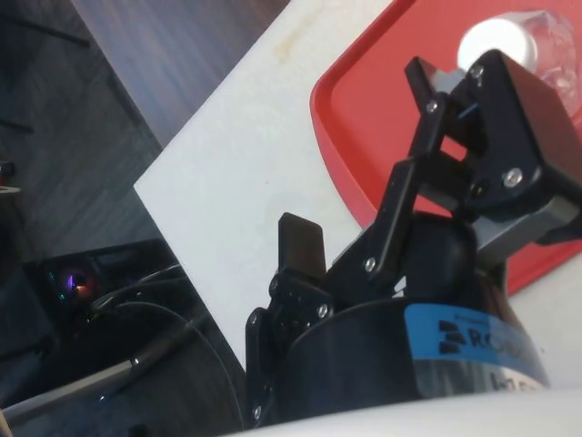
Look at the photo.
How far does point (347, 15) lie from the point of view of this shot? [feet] 1.7
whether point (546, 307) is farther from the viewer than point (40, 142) nope
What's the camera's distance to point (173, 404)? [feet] 5.9
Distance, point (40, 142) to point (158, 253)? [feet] 2.3
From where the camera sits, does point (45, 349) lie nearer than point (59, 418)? yep
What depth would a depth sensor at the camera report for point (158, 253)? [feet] 5.8
